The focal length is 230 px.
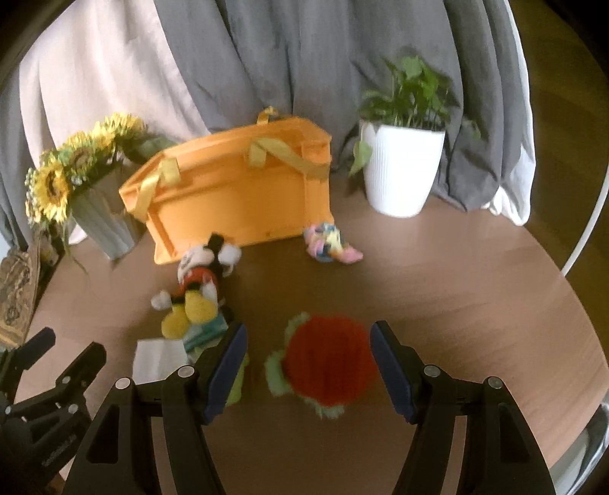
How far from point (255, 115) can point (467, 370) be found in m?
0.51

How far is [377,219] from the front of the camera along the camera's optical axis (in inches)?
14.59

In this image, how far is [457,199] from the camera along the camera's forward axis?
383 millimetres

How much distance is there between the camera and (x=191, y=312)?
182 mm

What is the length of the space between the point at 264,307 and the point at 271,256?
0.08 metres

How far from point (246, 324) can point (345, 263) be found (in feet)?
0.48

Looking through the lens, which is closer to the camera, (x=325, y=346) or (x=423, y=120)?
(x=325, y=346)

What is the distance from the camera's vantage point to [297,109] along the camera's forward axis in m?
0.37

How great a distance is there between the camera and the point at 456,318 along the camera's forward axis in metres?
0.23

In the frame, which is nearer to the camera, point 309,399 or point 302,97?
point 309,399

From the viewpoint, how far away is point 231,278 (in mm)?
298

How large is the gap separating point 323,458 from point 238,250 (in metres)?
0.21

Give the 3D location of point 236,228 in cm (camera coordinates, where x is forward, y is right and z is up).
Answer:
(32.0, -10.1, 4.7)

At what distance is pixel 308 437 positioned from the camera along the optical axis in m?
0.16

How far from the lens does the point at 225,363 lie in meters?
0.08

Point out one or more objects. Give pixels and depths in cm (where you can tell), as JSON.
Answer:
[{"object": "white plant pot", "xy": [400, 171], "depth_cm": 30.7}, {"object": "Mickey Mouse plush", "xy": [198, 282], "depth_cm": 20.1}, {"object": "orange basket", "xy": [236, 194], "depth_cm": 28.0}, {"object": "white cloth", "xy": [158, 356], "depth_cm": 21.1}, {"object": "pastel toy", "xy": [331, 244], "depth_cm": 28.5}, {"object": "sunflower vase", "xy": [103, 225]}]

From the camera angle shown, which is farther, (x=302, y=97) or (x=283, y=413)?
(x=302, y=97)

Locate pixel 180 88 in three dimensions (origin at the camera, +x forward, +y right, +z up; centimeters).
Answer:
(34.2, -27.3, 37.1)
